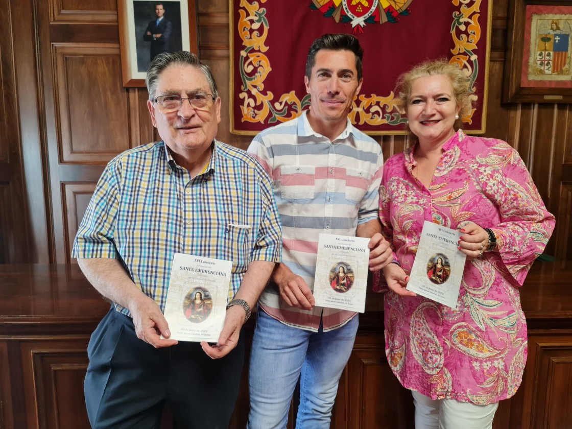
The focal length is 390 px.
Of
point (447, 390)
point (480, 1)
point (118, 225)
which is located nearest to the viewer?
point (118, 225)

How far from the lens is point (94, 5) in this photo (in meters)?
2.55

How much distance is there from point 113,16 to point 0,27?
771 mm

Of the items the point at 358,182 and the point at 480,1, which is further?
the point at 480,1

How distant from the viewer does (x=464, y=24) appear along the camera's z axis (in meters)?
2.50

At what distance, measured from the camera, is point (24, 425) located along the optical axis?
4.94ft

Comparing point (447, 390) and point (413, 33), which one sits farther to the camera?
point (413, 33)

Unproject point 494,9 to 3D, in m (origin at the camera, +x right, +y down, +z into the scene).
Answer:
(1.38, -1.36, 2.60)

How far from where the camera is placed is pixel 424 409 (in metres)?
1.37

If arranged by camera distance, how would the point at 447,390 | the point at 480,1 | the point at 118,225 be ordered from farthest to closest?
1. the point at 480,1
2. the point at 447,390
3. the point at 118,225

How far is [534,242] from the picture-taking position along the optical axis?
1201mm

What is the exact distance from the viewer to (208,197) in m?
1.09

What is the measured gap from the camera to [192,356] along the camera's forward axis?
106 centimetres

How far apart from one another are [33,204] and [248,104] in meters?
1.69

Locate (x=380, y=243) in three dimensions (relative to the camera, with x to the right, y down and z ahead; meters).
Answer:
(0.30, 0.09, 1.23)

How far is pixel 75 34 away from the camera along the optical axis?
2.59 m

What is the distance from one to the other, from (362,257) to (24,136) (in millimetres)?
2609

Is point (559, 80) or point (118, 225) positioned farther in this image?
point (559, 80)

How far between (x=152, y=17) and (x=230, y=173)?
1.92 meters

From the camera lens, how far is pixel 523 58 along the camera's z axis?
2578 millimetres

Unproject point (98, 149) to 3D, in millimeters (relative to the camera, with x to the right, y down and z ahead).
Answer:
(-1299, -452, 2723)

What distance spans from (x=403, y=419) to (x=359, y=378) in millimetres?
259

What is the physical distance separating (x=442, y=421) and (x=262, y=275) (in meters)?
0.77
